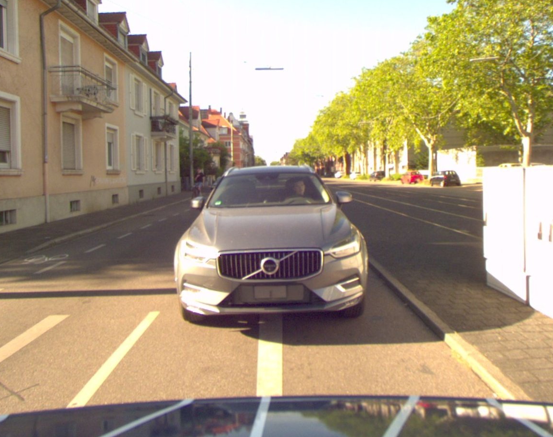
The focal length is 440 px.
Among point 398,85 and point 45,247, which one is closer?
point 45,247

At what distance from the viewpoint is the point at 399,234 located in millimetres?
10488

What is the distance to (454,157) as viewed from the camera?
4927 cm

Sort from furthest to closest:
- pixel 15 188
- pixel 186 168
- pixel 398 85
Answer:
pixel 398 85
pixel 186 168
pixel 15 188

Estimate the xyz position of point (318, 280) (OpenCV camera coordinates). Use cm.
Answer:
(34, 51, 382)

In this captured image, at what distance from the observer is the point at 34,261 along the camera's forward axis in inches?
362

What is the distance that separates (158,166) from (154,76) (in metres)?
6.24

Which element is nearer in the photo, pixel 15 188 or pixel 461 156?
pixel 15 188

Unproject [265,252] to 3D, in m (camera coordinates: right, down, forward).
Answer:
(-0.11, 0.29, 4.00)

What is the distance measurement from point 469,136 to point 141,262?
64570mm

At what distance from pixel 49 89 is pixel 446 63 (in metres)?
23.5

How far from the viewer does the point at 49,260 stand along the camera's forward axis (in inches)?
360

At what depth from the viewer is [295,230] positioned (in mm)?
4591

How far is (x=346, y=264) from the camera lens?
4.14 metres

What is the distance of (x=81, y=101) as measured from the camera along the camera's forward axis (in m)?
14.0

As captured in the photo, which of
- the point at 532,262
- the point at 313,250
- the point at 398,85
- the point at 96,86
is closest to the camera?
the point at 313,250

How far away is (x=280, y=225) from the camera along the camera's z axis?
15.9 feet

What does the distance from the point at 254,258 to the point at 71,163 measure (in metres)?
14.5

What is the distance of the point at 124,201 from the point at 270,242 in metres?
18.7

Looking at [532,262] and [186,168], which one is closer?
[532,262]

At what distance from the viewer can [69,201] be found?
15.4 meters

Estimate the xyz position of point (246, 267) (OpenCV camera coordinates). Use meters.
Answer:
(-0.27, 0.40, 3.78)

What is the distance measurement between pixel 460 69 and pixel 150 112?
753 inches
